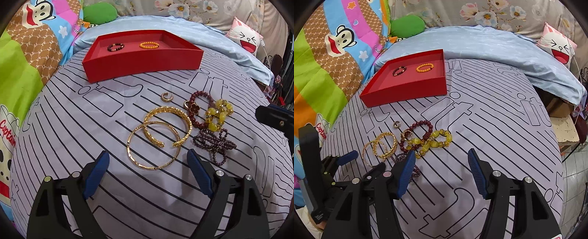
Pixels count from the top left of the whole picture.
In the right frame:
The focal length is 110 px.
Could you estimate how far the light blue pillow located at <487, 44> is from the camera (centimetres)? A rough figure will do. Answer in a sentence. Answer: From where the picture was taken, the light blue pillow located at <487, 44> is about 43 centimetres away.
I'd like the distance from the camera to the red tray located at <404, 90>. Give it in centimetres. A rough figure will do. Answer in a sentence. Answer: The red tray located at <404, 90> sits 25 centimetres from the camera.
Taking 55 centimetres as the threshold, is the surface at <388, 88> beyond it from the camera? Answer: no
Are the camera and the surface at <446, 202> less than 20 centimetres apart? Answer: yes
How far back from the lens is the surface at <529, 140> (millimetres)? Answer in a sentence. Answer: The surface at <529, 140> lies at roughly 166 millimetres from the camera.
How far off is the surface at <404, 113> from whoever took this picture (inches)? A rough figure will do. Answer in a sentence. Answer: From the viewpoint of this photo, the surface at <404, 113> is 10 inches away.
